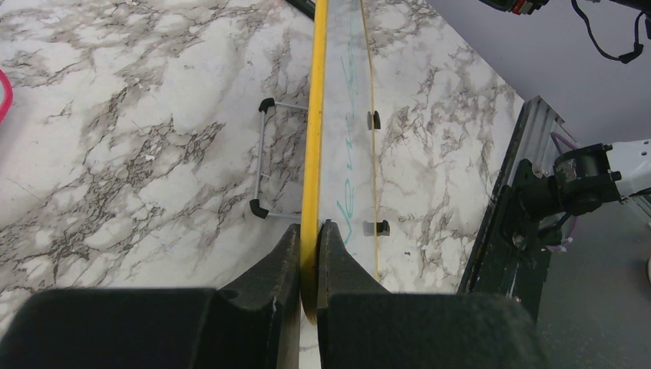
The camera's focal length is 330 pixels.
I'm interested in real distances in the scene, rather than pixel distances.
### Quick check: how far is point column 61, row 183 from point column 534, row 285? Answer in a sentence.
The estimated distance from point column 534, row 285 to point column 61, row 183 is 63.7 cm.

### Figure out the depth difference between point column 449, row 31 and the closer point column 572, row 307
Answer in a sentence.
Behind point column 572, row 307, at a greater camera distance, sits point column 449, row 31, by 15.2 cm.

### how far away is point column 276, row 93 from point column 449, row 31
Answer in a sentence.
Taking depth into account, point column 449, row 31 and point column 276, row 93 are 46.4 cm apart.

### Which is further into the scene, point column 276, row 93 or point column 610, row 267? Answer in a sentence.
Of point column 276, row 93 and point column 610, row 267, the more distant from the viewpoint is point column 610, row 267.

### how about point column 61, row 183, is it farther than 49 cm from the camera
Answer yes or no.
No

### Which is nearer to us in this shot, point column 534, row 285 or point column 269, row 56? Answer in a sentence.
Comparing point column 534, row 285 and point column 269, row 56, the smaller distance from the camera belongs to point column 269, row 56.

